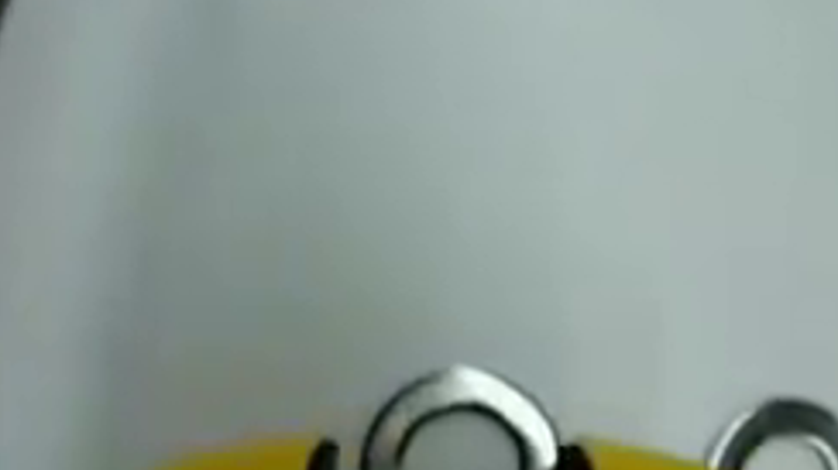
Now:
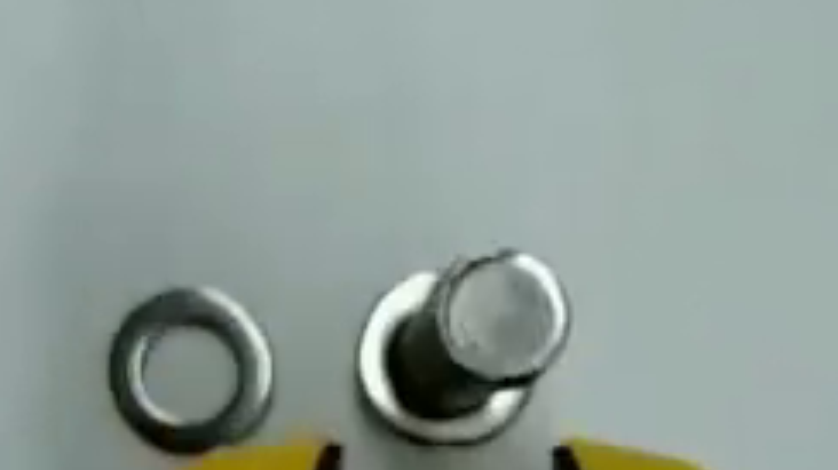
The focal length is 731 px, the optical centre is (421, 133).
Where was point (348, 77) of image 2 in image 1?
out of view
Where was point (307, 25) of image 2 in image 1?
[834, 126]
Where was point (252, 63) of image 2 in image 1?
[792, 167]
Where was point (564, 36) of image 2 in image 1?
out of view
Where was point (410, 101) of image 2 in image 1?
out of view
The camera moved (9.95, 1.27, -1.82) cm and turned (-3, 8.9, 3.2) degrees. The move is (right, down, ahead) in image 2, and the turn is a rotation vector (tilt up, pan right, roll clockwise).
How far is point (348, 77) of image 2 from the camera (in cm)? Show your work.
In image 1: out of view, so can't triangulate
Depth ≈ 17.7 cm
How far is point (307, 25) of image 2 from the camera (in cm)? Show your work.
In image 1: (834, 126)
Lens distortion: too large to triangulate
Depth ≈ 18.1 cm
